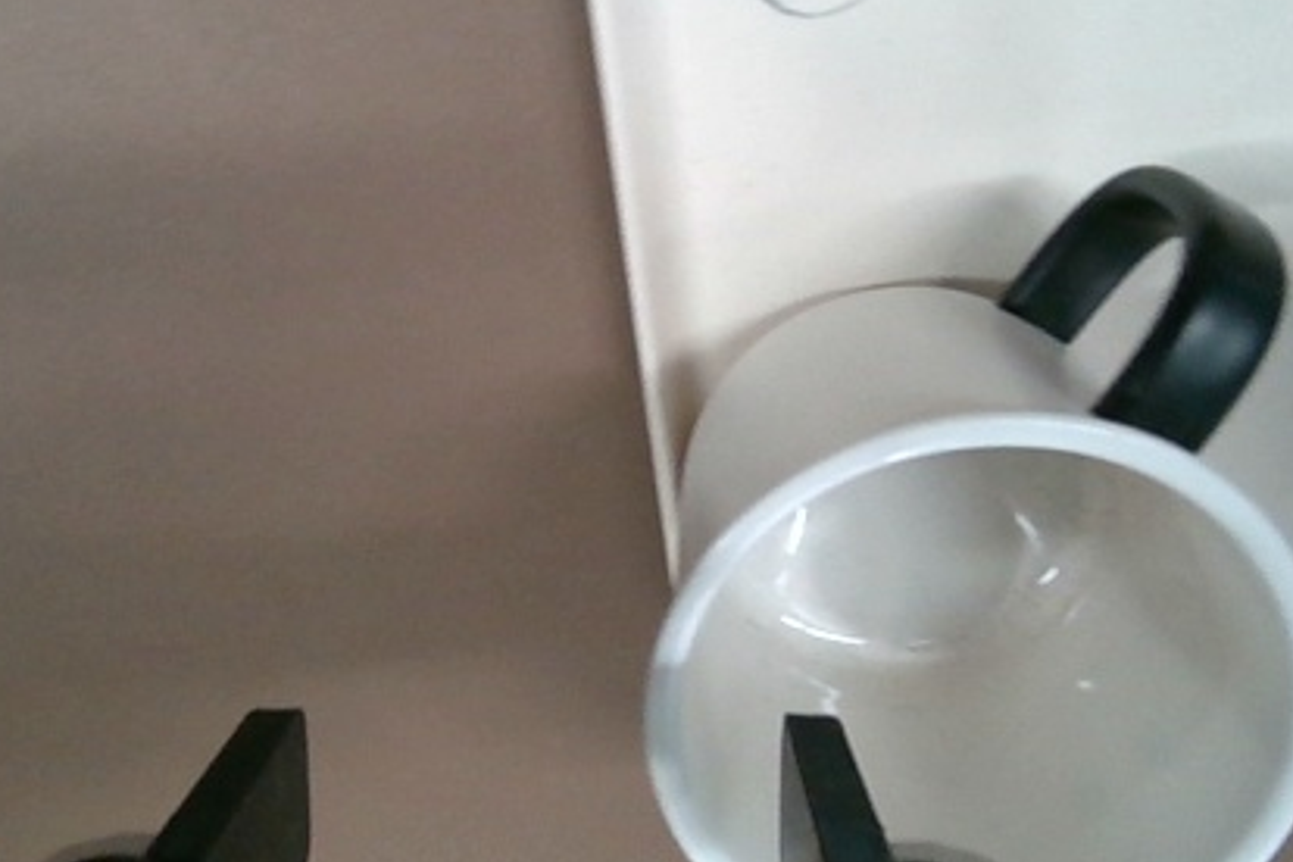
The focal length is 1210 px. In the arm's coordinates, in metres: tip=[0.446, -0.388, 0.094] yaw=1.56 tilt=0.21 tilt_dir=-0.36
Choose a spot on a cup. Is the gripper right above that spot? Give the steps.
Cup: pixel (963, 554)
Going straight down, the gripper lands at: (601, 506)
Gap right in the picture ≈ 0.075 m
Gap up in the picture ≈ -0.005 m
Picture right, in the arm's axes = (cos(yaw), sin(yaw)) = (cos(1.56), sin(1.56)) = (0.011, 1.000)
Picture up, in the arm's axes = (-sin(yaw), cos(yaw)) = (-1.000, 0.011)
Move = gap right × picture right + gap up × picture up = 0.075 × (0.011, 1.000) + (-0.005) × (-1.000, 0.011) = (0.006, 0.075) m
Goal = tip + move = (0.446, -0.388) + (0.006, 0.075) = (0.452, -0.313) m
Length of the move = √(0.006² + 0.075²) = 0.075 m
Lined up (within 0.02 m)? 0.075 ≥ 0.02, so no
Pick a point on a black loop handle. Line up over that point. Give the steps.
Black loop handle: pixel (1207, 345)
Going straight down, the gripper lands at: (601, 506)
Gap right in the picture ≈ 0.089 m
Gap up in the picture ≈ 0.060 m
Picture right, in the arm's axes = (cos(yaw), sin(yaw)) = (cos(1.56), sin(1.56)) = (0.011, 1.000)
Picture up, in the arm's axes = (-sin(yaw), cos(yaw)) = (-1.000, 0.011)
Move = gap right × picture right + gap up × picture up = 0.089 × (0.011, 1.000) + 0.060 × (-1.000, 0.011) = (-0.059, 0.090) m
Goal = tip + move = (0.446, -0.388) + (-0.059, 0.090) = (0.387, -0.298) m
Length of the move = √((-0.059)² + 0.090²) = 0.108 m
Lined up before moving (within 0.02 m)? 0.108 ≥ 0.02, so no
